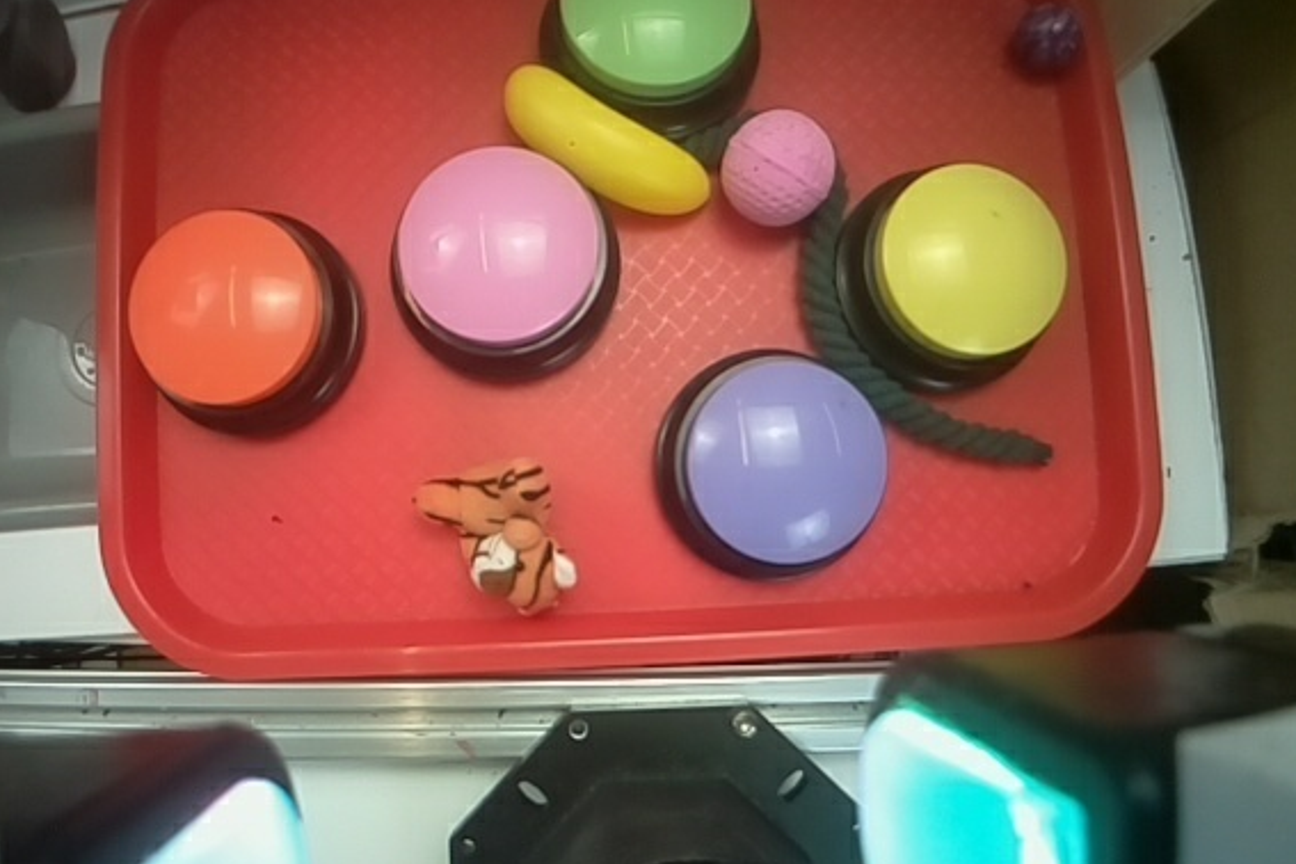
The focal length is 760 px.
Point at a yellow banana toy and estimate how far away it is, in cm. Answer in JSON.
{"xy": [604, 142], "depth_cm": 27.3}
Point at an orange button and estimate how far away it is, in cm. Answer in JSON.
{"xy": [236, 312], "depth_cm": 26.0}
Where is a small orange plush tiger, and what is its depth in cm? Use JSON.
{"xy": [501, 536], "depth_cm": 26.5}
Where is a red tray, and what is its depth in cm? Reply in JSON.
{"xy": [243, 83], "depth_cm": 30.1}
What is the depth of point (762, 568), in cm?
27.7
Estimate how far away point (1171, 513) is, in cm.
31.2
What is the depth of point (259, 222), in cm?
26.3
